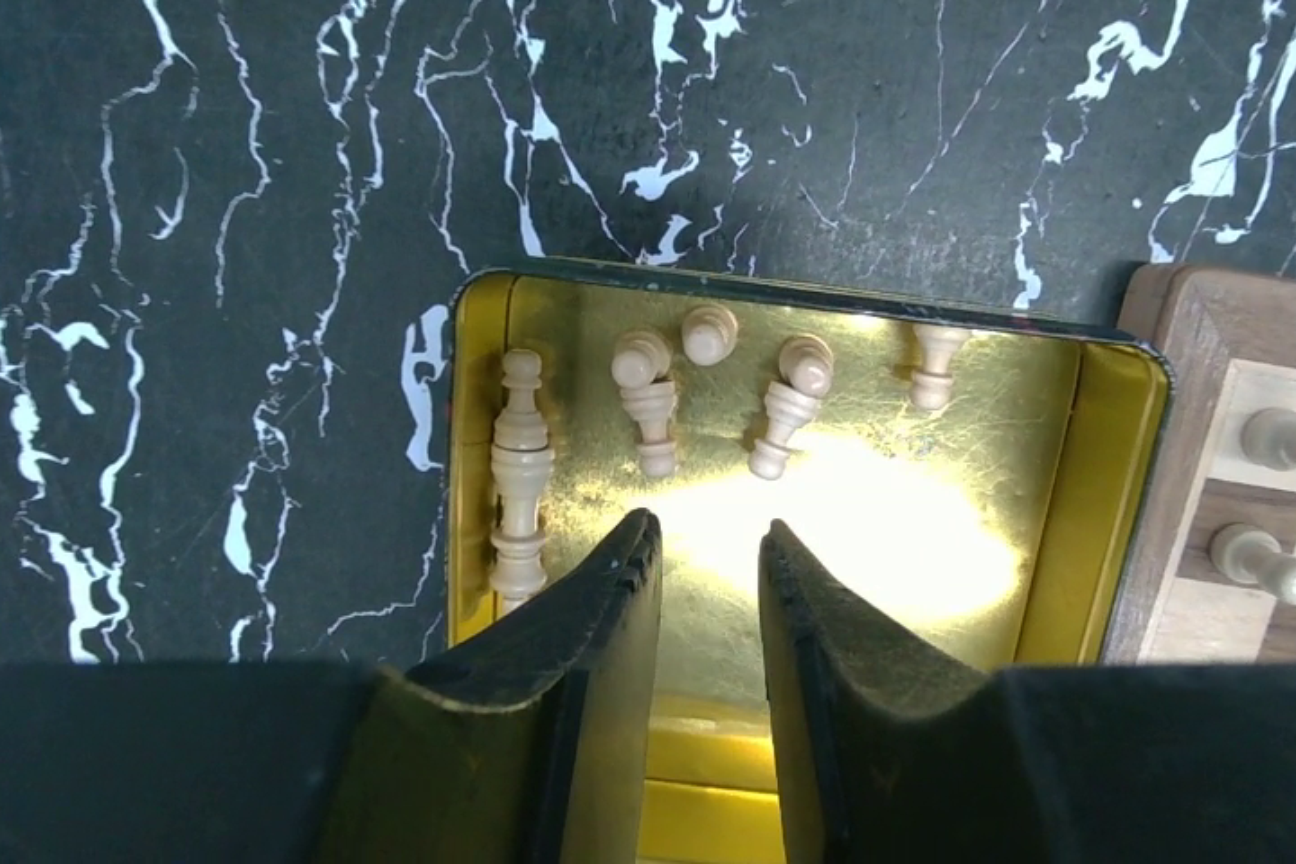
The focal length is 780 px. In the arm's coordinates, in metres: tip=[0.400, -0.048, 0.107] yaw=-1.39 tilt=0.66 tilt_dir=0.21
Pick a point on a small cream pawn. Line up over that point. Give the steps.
Small cream pawn: pixel (1250, 557)
Spot straight below the gripper: (717, 435)
Offset right in the picture ≈ 0.145 m
Offset up in the picture ≈ -0.028 m
Picture right, in the arm's axes = (cos(yaw), sin(yaw)) = (cos(-1.39), sin(-1.39)) = (0.180, -0.984)
Picture up, in the arm's axes = (-sin(yaw), cos(yaw)) = (0.984, 0.180)
Move = offset right × picture right + offset up × picture up = 0.145 × (0.180, -0.984) + (-0.028) × (0.984, 0.180) = (-0.001, -0.148) m
Goal = tip + move = (0.400, -0.048) + (-0.001, -0.148) = (0.399, -0.196) m
Distance to move = √((-0.001)² + (-0.148)²) = 0.148 m
Lined up to begin with (within 0.02 m)? 0.148 ≥ 0.02, so no
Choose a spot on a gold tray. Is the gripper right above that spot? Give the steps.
Gold tray: pixel (963, 504)
Spot straight below the gripper: (717, 435)
Offset right in the picture ≈ 0.075 m
Offset up in the picture ≈ -0.022 m
Picture right, in the arm's axes = (cos(yaw), sin(yaw)) = (cos(-1.39), sin(-1.39)) = (0.180, -0.984)
Picture up, in the arm's axes = (-sin(yaw), cos(yaw)) = (0.984, 0.180)
Move = offset right × picture right + offset up × picture up = 0.075 × (0.180, -0.984) + (-0.022) × (0.984, 0.180) = (-0.008, -0.078) m
Goal = tip + move = (0.400, -0.048) + (-0.008, -0.078) = (0.392, -0.126) m
Distance to move = √((-0.008)² + (-0.078)²) = 0.078 m
Lined up (within 0.02 m)? 0.078 ≥ 0.02, so no
